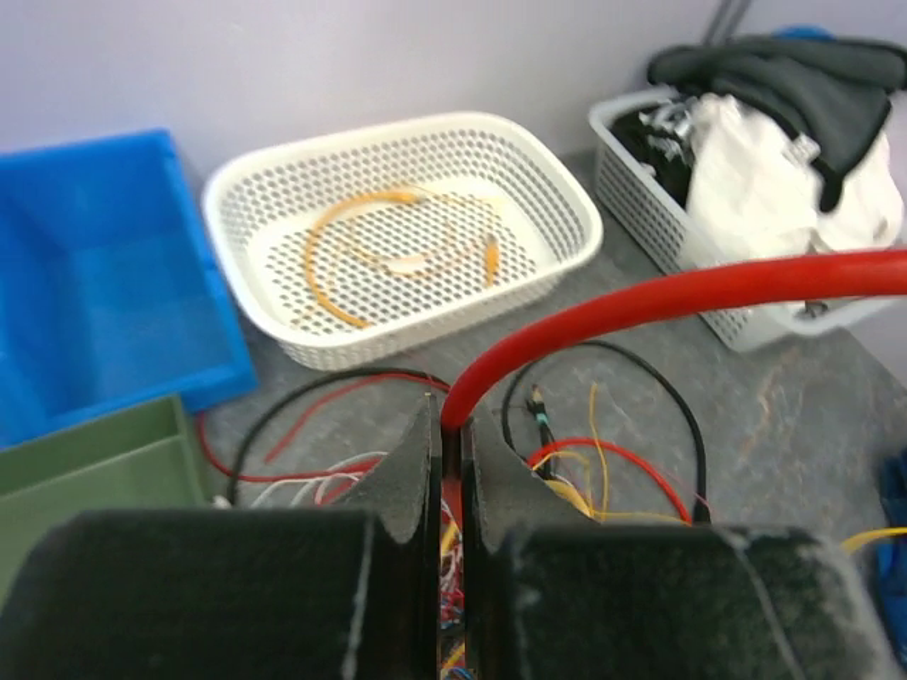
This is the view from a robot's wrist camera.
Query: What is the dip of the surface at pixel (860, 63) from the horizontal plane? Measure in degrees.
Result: 73
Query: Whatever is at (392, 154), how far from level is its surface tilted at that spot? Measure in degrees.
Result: 79
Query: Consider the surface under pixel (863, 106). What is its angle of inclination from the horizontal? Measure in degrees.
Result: 28
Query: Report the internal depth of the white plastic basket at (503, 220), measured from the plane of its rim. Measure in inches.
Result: 3.2
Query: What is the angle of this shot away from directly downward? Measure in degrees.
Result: 35
